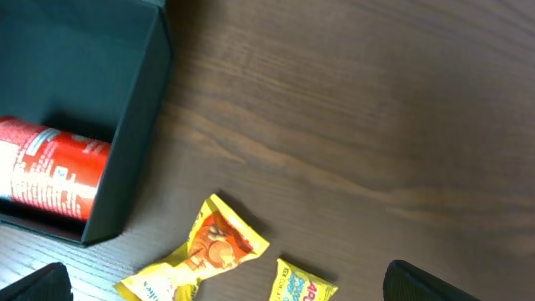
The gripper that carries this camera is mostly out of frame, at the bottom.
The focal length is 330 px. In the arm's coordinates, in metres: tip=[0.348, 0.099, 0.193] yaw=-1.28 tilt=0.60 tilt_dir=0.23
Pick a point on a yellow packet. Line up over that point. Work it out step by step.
Yellow packet: at (223, 244)
Where the gripper would land: (214, 247)
Error right in the picture ~ 0.007 m
Error up in the picture ~ 0.002 m
Picture right, in the arm's axes = (cos(yaw), sin(yaw)) = (cos(-1.28), sin(-1.28)) = (0.287, -0.958)
Picture up, in the arm's axes = (-sin(yaw), cos(yaw)) = (0.958, 0.287)
Move = error right * picture right + error up * picture up = 0.007 * (0.287, -0.958) + 0.002 * (0.958, 0.287) = (0.004, -0.006) m
Target = tip + move = (0.348, 0.099) + (0.004, -0.006) = (0.352, 0.093) m
Length of the move = sqrt(0.004**2 + (-0.006)**2) = 0.007 m
Lined up already (within 0.02 m)? 0.007 < 0.02, so yes
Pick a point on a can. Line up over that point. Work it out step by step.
Can: at (32, 164)
Where the gripper would land: (214, 247)
Error right in the picture ~ -0.131 m
Error up in the picture ~ 0.059 m
Picture right, in the arm's axes = (cos(yaw), sin(yaw)) = (cos(-1.28), sin(-1.28)) = (0.287, -0.958)
Picture up, in the arm's axes = (-sin(yaw), cos(yaw)) = (0.958, 0.287)
Move = error right * picture right + error up * picture up = -0.131 * (0.287, -0.958) + 0.059 * (0.958, 0.287) = (0.019, 0.142) m
Target = tip + move = (0.348, 0.099) + (0.019, 0.142) = (0.367, 0.241) m
Length of the move = sqrt(0.019**2 + 0.142**2) = 0.143 m
Lined up already (within 0.02 m)? 0.143 >= 0.02, so no
